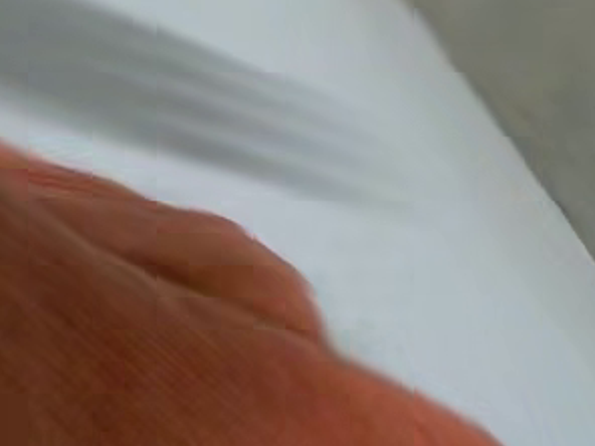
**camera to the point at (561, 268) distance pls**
Along the camera's viewing axis, the point at (561, 268) is 60.8 cm out.

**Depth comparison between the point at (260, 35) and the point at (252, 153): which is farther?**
Between the point at (260, 35) and the point at (252, 153), the one lying at greater depth is the point at (260, 35).

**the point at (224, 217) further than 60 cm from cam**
no

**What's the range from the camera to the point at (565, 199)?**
From where the picture was taken, the point at (565, 199) is about 72.8 cm away.

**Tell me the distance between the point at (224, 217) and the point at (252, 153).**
Measured in 3D, the distance from the point at (224, 217) to the point at (252, 153) is 6.6 cm.

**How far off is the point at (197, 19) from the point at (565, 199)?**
In the real scene, the point at (565, 199) and the point at (197, 19) are separated by 43.4 cm, point to point.

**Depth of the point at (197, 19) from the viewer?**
The point at (197, 19) sits 42.6 cm from the camera.

